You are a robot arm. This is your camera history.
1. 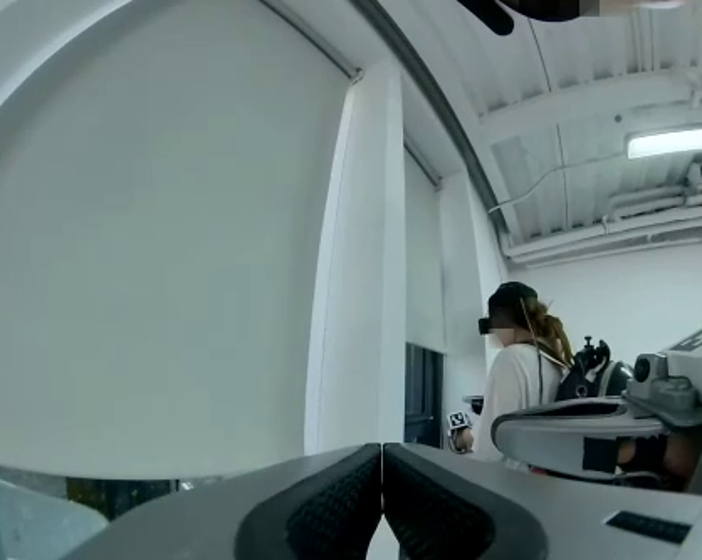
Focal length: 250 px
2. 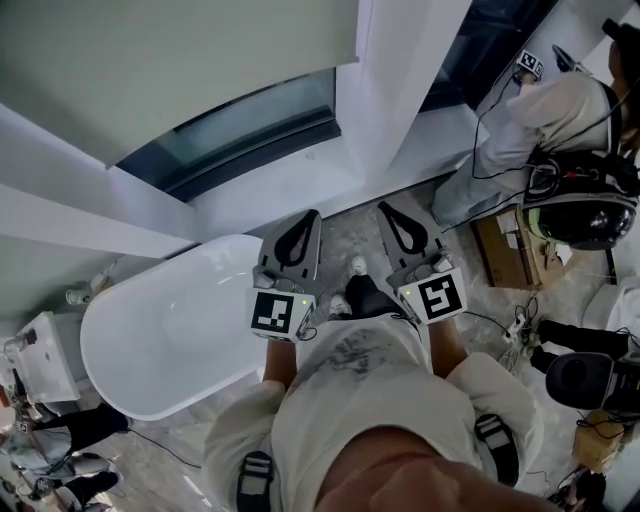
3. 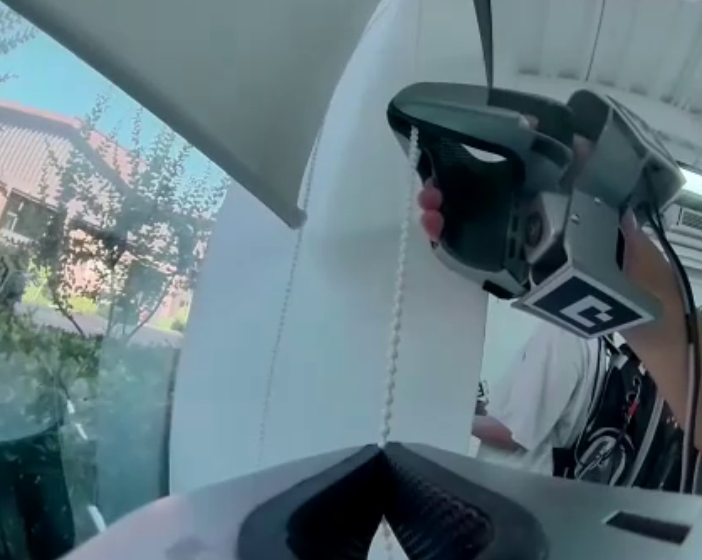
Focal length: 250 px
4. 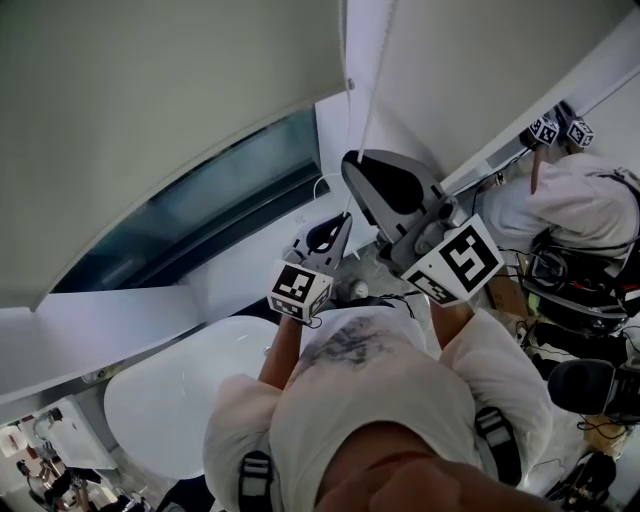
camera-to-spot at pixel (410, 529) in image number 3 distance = 6.4 cm
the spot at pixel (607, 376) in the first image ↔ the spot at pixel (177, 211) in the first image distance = 96.2 cm
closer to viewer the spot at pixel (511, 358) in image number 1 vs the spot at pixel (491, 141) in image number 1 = The spot at pixel (511, 358) in image number 1
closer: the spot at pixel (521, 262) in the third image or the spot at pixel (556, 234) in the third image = The spot at pixel (556, 234) in the third image
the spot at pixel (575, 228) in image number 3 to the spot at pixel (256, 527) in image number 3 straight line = 16.4 cm
